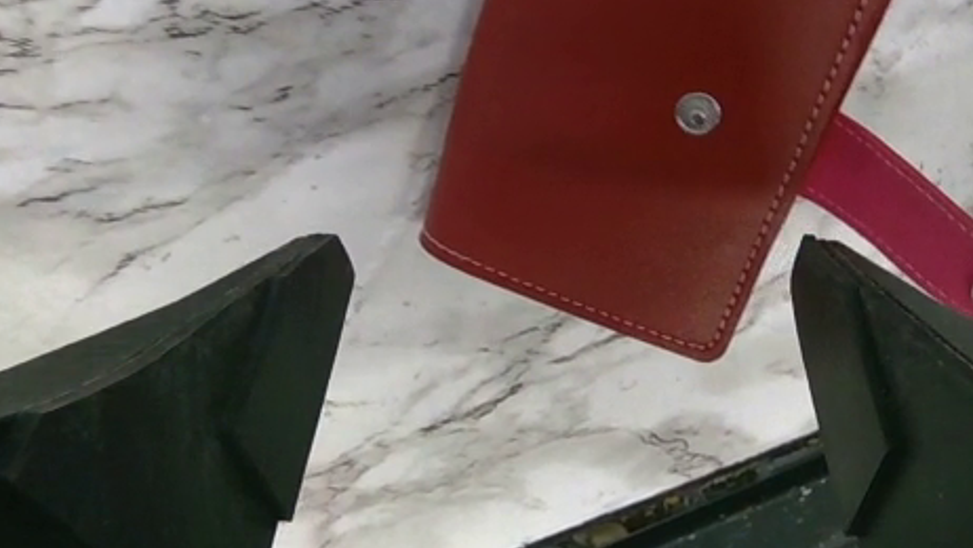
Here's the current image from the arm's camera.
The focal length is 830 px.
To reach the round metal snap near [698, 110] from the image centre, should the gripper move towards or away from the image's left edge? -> away from
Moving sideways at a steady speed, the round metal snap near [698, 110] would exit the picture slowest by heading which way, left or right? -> left
